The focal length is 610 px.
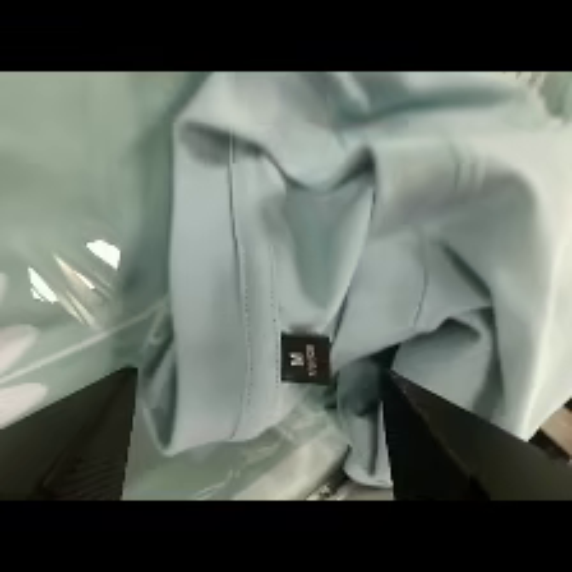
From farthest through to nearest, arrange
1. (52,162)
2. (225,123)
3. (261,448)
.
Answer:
1. (261,448)
2. (225,123)
3. (52,162)

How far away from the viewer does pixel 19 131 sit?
0.14 m

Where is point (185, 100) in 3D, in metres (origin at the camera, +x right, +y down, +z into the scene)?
(-0.022, -0.054, 0.169)

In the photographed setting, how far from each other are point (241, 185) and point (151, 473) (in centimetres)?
11.7

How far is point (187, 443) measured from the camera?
0.703ft

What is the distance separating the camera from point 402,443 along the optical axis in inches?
4.25

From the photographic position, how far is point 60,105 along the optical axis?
0.14 metres

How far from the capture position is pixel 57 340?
171mm

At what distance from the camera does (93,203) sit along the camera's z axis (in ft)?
0.53

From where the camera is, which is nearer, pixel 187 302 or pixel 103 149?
pixel 103 149

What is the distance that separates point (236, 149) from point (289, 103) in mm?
24

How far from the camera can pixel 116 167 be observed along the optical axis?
16.1cm

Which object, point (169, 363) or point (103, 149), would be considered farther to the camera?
point (169, 363)

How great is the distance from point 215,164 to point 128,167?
3.0 cm

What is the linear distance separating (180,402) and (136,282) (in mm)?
48

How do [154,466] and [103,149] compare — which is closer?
[103,149]

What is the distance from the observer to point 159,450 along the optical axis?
23.1cm

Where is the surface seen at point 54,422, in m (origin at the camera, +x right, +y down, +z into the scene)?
(-0.032, 0.019, 0.091)

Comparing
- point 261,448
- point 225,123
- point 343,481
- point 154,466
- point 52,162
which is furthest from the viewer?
point 343,481

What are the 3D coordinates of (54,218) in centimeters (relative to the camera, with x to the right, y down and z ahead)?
(-5.3, -2.0, 15.4)

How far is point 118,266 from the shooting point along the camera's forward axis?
176mm
